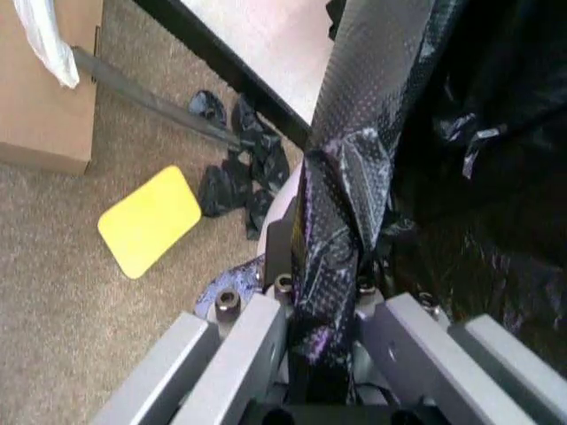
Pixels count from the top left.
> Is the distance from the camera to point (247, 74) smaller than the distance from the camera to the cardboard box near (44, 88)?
no
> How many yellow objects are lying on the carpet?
One yellow object.
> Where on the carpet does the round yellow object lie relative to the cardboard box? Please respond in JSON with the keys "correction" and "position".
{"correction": "The yellow object is not round; it is rectangular with rounded corners.", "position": "below and to the right of the cardboard box in the image"}
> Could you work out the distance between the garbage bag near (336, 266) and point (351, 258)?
I'd say 0.2 in.
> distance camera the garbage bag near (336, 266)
It's 3.4 in away.
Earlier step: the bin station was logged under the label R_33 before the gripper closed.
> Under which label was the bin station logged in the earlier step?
The label R_33.
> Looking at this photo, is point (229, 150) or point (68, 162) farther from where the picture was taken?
Point (229, 150) is further.
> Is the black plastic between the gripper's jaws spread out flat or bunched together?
The black plastic between the jaws is bunched together.
